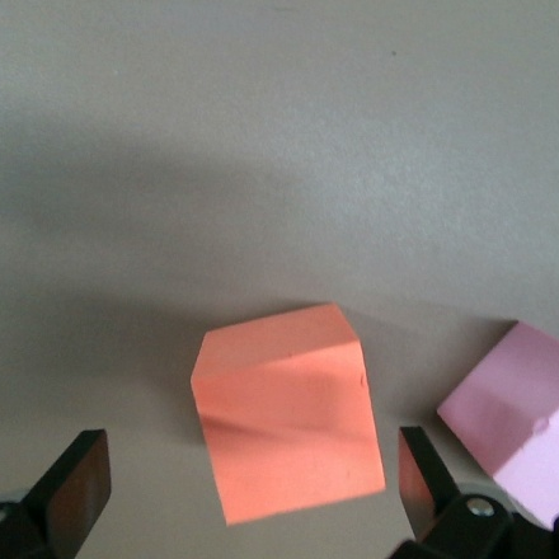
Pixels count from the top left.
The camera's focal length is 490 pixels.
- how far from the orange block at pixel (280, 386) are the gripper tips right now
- ~1.8 cm.
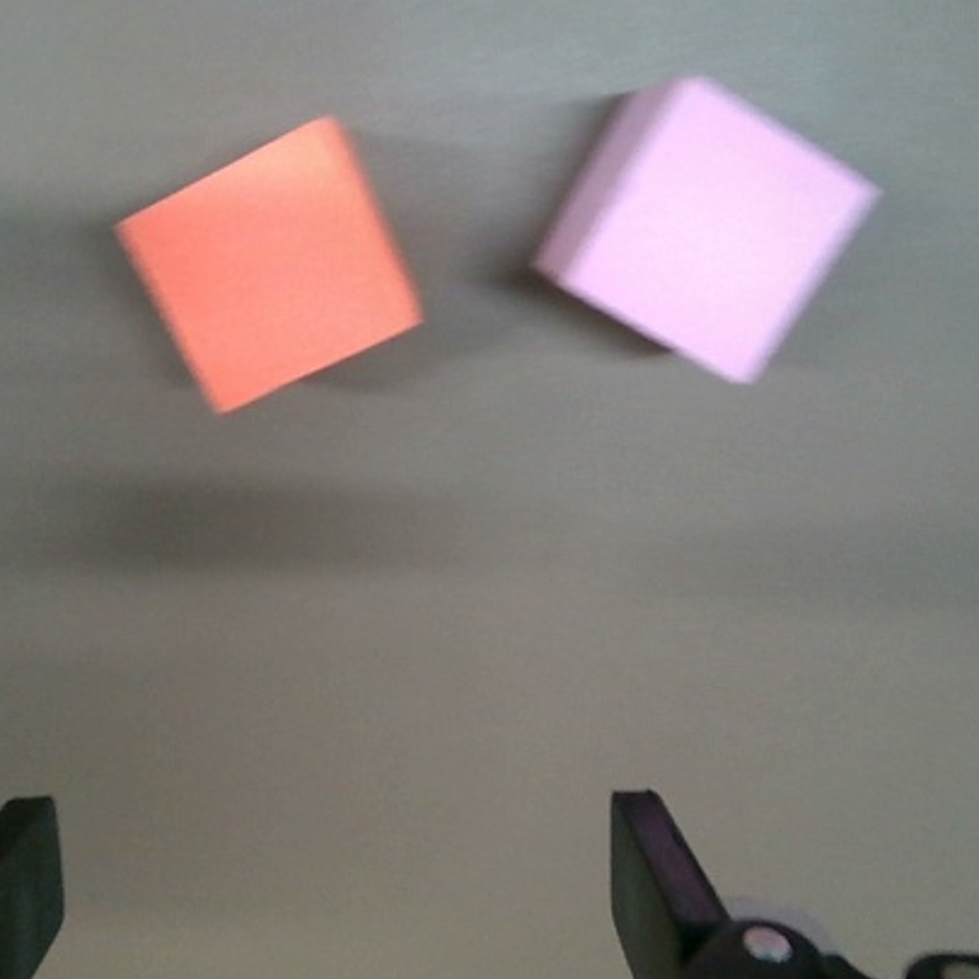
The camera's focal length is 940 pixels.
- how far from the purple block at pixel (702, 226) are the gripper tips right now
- ~17.2 cm.
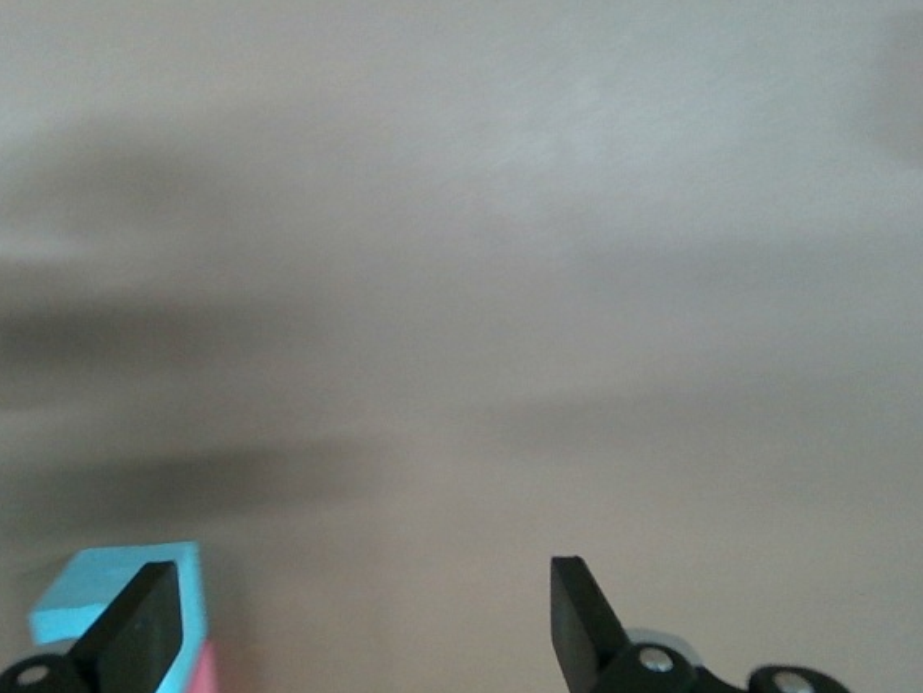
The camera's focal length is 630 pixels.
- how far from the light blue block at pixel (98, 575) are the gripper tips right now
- ~21.8 cm.
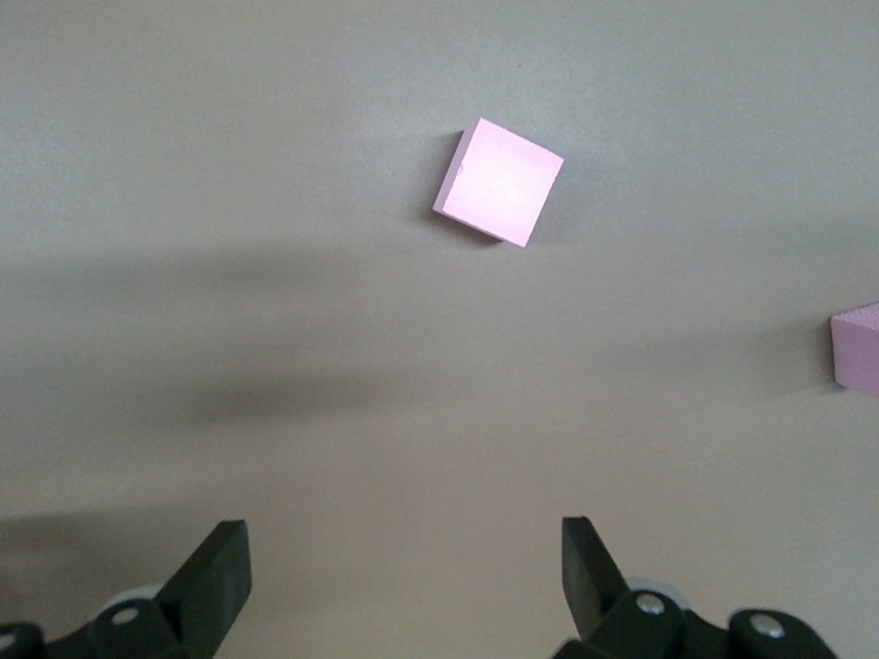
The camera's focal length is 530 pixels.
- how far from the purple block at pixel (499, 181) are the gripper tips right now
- ~23.0 cm.
